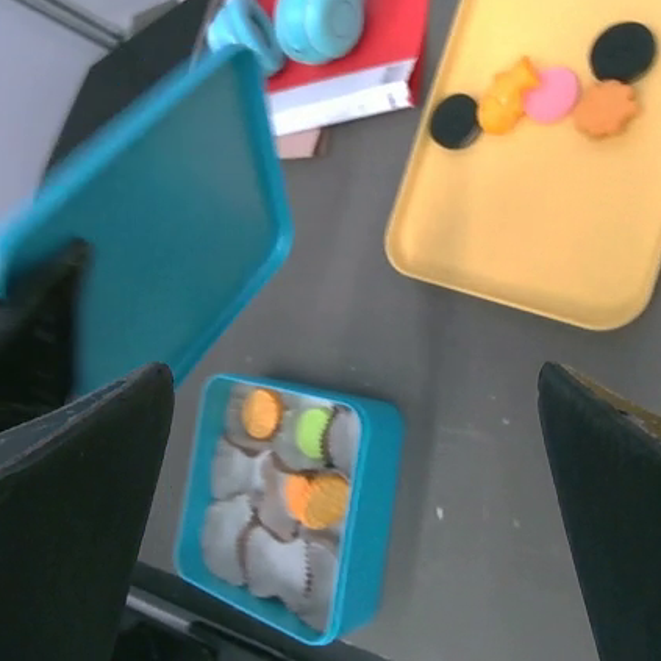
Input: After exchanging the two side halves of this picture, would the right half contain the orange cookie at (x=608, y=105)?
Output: no
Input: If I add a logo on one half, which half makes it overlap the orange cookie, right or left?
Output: right
